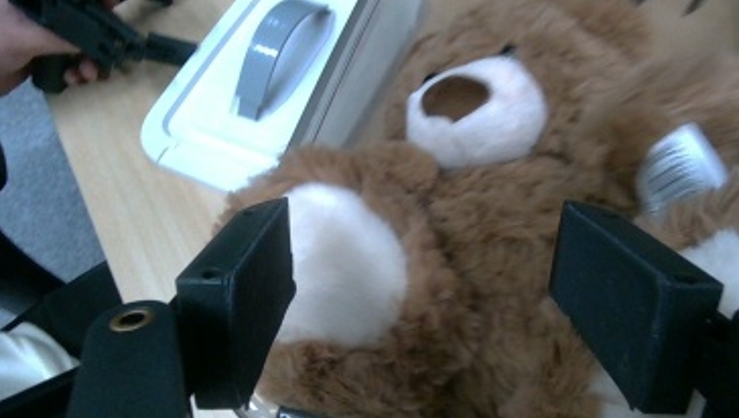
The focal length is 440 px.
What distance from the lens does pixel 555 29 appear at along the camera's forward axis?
200 millimetres

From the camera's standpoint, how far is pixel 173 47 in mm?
371

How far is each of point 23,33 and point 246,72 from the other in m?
0.170

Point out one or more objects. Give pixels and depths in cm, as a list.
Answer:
- bear (478,199): 18.2 cm

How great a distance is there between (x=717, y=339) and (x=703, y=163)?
10.2 centimetres

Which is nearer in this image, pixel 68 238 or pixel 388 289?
pixel 388 289

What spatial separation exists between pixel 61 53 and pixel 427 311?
39.2 cm

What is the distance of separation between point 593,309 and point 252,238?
68 mm

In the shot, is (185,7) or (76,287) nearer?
(76,287)

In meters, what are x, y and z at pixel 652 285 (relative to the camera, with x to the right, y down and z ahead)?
(0.045, 0.012, 0.069)

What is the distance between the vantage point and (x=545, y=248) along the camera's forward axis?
0.170 meters

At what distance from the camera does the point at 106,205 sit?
33.9 centimetres

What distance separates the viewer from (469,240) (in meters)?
0.176

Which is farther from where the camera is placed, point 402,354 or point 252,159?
point 252,159

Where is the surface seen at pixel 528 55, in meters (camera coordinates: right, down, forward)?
(0.071, -0.068, 0.194)

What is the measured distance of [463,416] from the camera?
0.537 feet

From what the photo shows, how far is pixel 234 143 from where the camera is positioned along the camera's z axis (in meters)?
0.343

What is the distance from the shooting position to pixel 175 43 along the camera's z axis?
372mm
